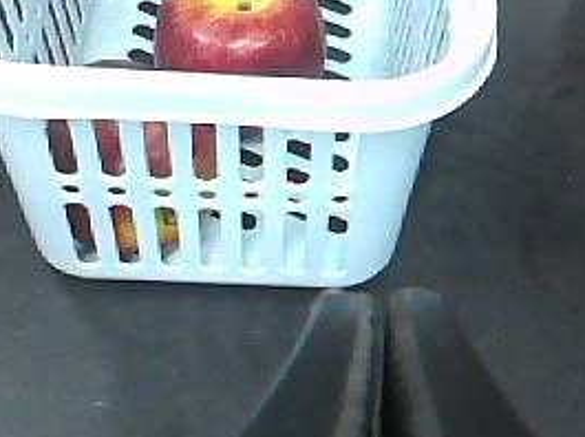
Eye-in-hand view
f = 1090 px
What's the range from the camera to pixel 356,20 (mm)?
Approx. 570 mm.
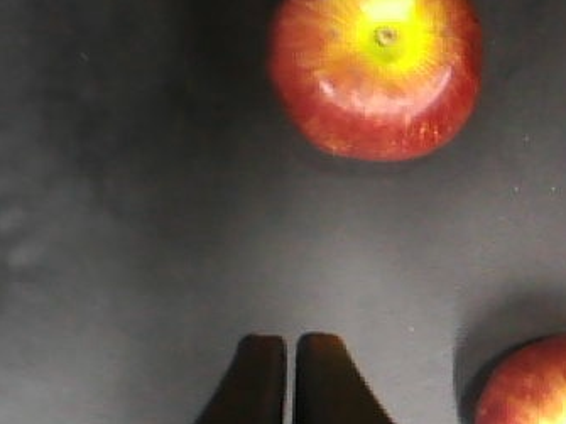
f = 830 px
What's the range from the camera to pixel 237,375 (mm)?
Approx. 100 mm.
